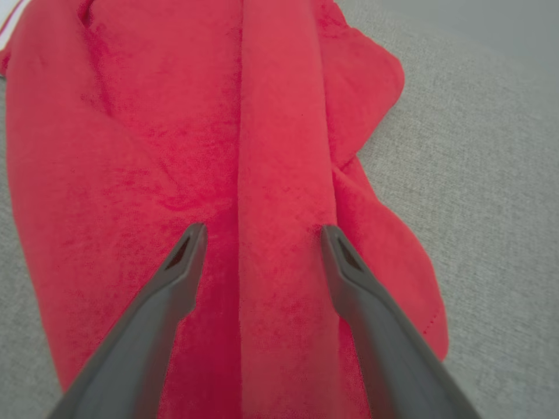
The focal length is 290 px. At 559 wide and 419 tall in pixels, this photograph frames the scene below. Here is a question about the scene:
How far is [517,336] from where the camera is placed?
141 mm

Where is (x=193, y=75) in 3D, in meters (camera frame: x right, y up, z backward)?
(-0.049, 0.077, -0.159)

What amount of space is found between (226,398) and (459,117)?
0.692 feet

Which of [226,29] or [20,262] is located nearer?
[20,262]

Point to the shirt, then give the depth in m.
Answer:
[141, 146], 0.137 m

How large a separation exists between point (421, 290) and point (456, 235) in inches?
1.73

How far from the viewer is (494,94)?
22.0 cm

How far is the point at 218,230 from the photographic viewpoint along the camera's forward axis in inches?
5.02

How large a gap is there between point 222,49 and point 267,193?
10.8 centimetres

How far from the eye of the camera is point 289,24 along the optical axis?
152mm

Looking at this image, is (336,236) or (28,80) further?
(28,80)

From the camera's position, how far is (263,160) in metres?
0.12

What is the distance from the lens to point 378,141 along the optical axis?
173 mm

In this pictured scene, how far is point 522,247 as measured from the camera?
0.16 metres

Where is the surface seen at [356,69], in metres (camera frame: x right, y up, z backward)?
(0.043, 0.079, -0.164)

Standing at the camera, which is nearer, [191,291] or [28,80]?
[191,291]

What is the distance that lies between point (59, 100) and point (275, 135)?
0.348ft

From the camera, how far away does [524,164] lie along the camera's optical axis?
191 mm
